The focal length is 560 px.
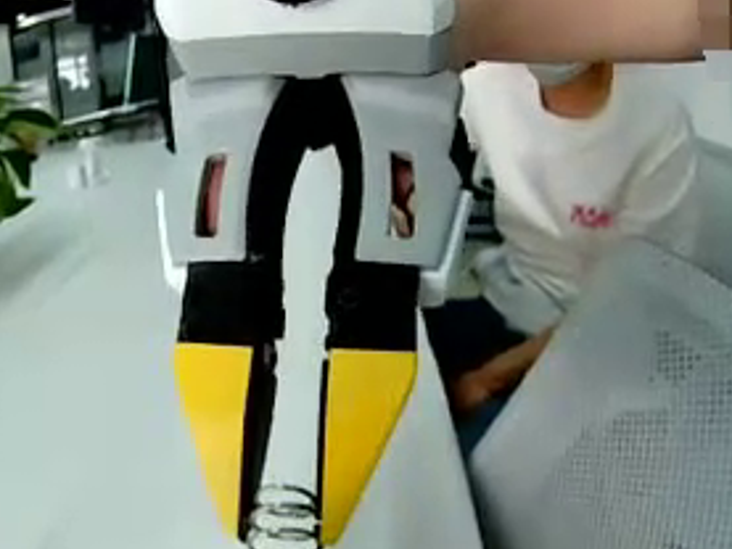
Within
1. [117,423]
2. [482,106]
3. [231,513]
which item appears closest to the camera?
[231,513]

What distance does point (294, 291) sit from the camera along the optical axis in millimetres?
535

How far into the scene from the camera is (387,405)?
4.94 inches

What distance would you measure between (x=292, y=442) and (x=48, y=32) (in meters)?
6.33

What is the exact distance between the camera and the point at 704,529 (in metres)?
0.17

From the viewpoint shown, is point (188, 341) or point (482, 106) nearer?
point (188, 341)

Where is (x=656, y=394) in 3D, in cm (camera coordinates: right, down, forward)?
(12.9, 4.4, 21.8)

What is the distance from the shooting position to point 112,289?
0.54 metres

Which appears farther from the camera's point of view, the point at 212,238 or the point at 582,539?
the point at 582,539

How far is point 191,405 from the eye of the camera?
0.13 m

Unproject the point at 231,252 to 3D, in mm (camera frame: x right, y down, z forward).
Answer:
(-34, -6, 141)

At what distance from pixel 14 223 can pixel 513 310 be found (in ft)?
2.83

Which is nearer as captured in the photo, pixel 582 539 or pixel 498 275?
pixel 582 539

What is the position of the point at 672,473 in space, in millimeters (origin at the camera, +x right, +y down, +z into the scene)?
(130, 72, 196)

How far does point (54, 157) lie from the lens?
155.0 centimetres

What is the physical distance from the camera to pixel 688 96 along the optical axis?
728 mm

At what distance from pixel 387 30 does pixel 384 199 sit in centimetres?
4.6

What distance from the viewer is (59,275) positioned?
585mm

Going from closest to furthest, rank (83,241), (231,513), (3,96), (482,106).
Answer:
(231,513) → (3,96) → (83,241) → (482,106)

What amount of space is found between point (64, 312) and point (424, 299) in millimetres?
466

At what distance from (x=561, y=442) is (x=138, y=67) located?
1.84 m

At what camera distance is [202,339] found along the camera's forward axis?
0.436ft

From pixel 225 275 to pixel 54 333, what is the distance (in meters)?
0.40
